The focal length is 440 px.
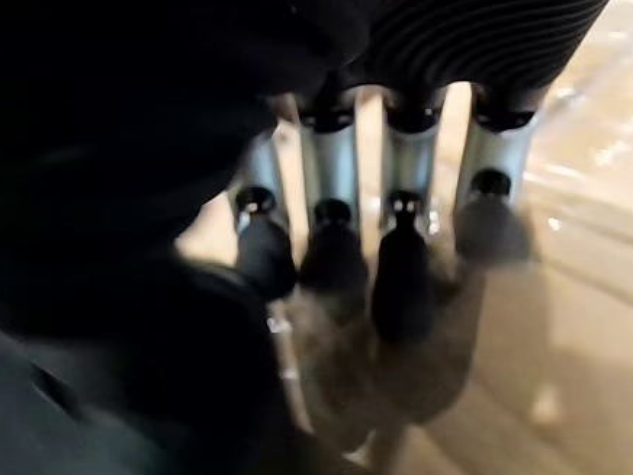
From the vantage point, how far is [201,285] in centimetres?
7.4

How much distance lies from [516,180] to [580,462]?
0.07 meters

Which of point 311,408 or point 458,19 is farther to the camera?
point 311,408

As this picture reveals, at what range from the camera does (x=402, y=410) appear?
0.316ft

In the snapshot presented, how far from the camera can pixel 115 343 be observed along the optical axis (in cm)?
8.1

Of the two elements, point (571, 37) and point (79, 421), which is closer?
point (571, 37)

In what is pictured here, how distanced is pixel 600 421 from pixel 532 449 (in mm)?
14

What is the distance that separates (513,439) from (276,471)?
4.8 centimetres

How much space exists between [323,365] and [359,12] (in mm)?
82

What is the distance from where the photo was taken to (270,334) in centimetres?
9.1

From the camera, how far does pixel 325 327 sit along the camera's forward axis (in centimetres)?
12.9

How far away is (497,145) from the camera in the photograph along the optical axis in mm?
109

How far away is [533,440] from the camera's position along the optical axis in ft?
0.27

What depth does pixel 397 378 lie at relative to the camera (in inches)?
4.02

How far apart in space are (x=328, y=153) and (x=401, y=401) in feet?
0.23

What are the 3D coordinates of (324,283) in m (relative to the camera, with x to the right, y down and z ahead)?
(0.003, 0.013, 0.126)

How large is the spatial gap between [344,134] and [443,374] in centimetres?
7.0

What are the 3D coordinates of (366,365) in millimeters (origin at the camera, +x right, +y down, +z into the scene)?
(13, 32, 108)

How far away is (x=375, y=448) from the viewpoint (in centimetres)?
9.2

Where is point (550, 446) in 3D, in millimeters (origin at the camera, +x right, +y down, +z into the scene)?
(46, 41, 82)

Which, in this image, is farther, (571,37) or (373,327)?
(373,327)
